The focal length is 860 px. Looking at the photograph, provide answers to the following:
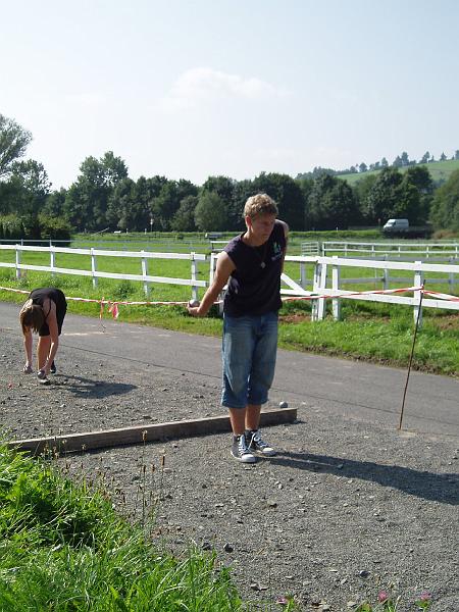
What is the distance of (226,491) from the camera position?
564 centimetres

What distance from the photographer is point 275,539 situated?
4797 mm

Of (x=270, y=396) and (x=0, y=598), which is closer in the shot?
(x=0, y=598)

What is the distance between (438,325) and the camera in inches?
542

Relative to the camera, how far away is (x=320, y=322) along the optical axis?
14.2m

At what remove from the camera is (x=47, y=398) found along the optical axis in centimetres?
860

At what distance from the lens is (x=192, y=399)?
8.59 m

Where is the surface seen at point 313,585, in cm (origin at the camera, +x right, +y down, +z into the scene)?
(41, 138, 421)

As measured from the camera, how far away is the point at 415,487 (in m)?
5.83

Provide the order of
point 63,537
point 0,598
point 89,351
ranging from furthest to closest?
point 89,351 → point 63,537 → point 0,598

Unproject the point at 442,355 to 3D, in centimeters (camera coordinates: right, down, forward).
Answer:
(278, 65, 1118)

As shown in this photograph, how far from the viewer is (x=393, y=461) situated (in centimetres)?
647

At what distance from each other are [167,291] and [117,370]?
403 inches

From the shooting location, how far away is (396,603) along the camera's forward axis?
3.96 metres

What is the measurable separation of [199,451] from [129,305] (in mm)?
11264

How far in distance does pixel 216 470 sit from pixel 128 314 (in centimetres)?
1097

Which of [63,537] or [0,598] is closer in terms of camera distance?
[0,598]

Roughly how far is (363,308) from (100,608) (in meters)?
14.1

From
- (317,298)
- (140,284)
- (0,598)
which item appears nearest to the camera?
(0,598)

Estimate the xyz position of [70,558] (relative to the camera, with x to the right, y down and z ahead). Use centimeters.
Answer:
(-72, 115, 390)

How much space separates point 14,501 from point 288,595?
160 centimetres

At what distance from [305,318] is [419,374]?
17.2 ft
